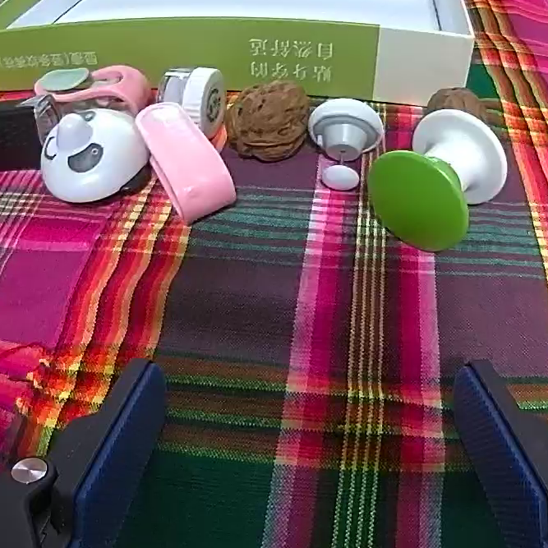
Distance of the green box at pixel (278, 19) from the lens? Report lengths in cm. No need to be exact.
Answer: approximately 18 cm
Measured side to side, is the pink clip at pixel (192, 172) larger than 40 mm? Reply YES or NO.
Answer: NO
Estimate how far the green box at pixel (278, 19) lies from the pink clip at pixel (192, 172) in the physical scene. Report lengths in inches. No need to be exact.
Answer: approximately 3 in
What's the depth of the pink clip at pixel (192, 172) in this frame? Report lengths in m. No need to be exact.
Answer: approximately 0.14 m
